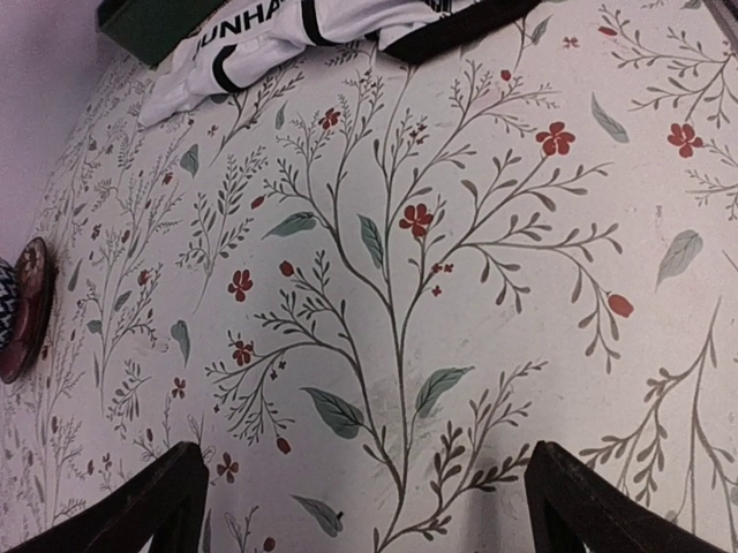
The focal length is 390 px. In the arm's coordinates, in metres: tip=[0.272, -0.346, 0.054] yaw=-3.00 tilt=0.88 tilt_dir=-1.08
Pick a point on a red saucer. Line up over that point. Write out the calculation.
Red saucer: pixel (35, 267)
Where the gripper would land: (417, 452)
Offset right in the picture ≈ -0.405 m
Offset up in the picture ≈ 0.134 m
Picture right, in the arm's axes = (cos(yaw), sin(yaw)) = (cos(-3.00), sin(-3.00)) = (-0.990, -0.141)
Picture up, in the arm's axes = (-sin(yaw), cos(yaw)) = (0.141, -0.990)
Move = offset right · picture right + offset up · picture up = -0.405 · (-0.990, -0.141) + 0.134 · (0.141, -0.990) = (0.420, -0.076) m
Target = tip + move = (0.272, -0.346) + (0.420, -0.076) = (0.692, -0.422) m
Length of the move = √(0.420² + (-0.076)²) = 0.427 m
Lined up before moving (within 0.02 m)? 0.427 ≥ 0.02, so no
